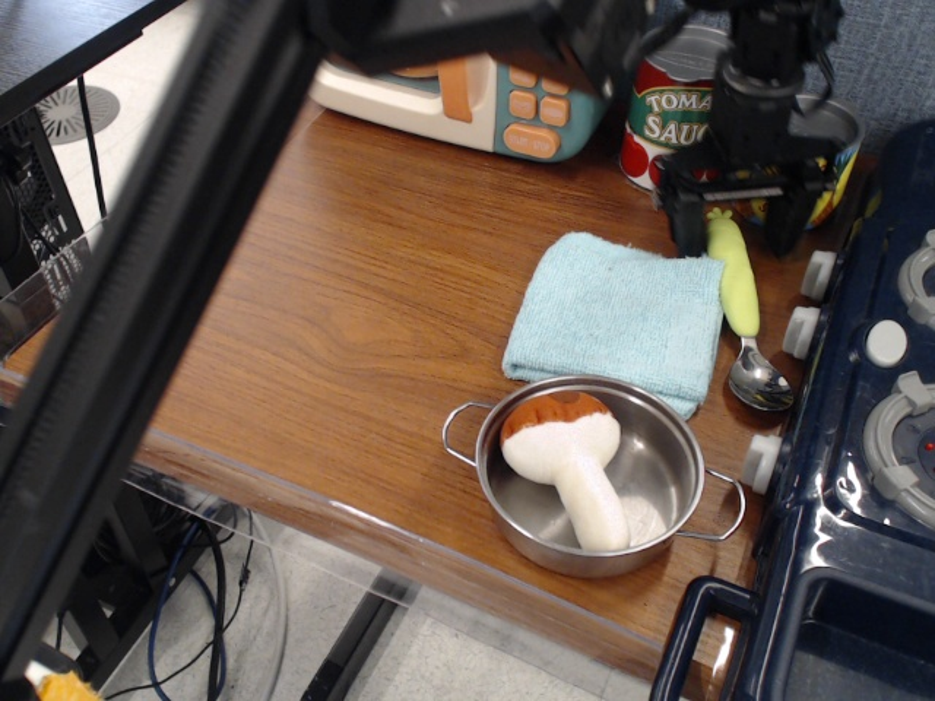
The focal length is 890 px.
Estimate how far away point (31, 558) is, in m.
0.187
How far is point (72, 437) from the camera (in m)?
0.182
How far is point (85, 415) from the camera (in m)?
0.182
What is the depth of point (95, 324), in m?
0.183
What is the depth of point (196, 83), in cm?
18.2
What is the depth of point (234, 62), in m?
0.179
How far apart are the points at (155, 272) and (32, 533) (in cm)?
6.0
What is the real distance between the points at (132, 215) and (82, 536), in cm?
7.2
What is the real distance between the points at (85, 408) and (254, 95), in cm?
7.3
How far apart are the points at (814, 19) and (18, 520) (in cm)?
38.9
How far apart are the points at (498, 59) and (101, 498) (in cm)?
14.5
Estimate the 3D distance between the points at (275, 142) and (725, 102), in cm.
34.6
